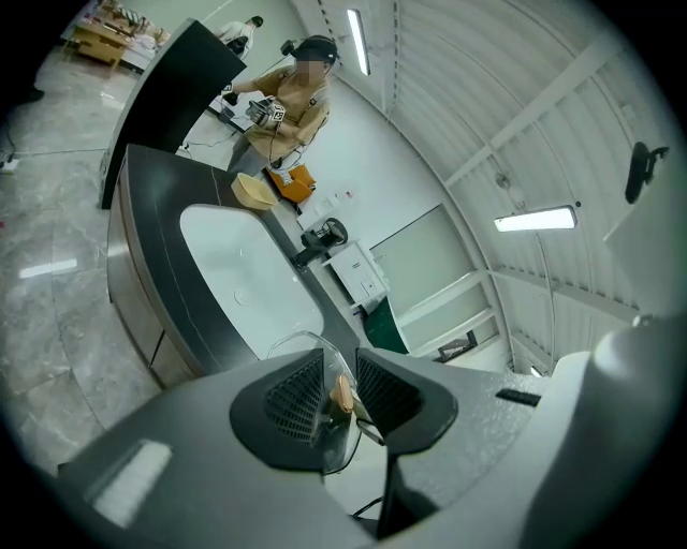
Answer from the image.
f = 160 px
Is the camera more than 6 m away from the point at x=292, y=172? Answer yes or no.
No

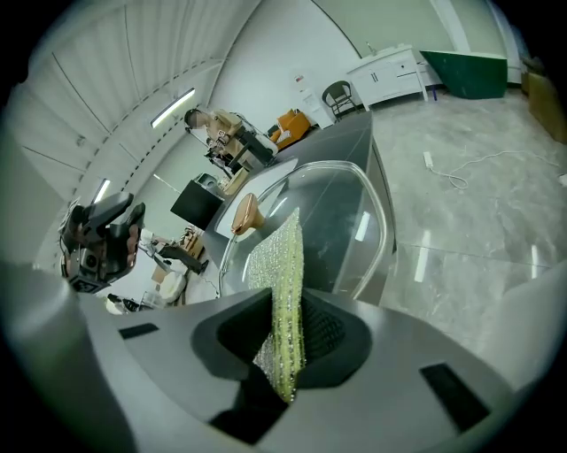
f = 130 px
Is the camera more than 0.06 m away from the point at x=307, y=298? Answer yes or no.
Yes

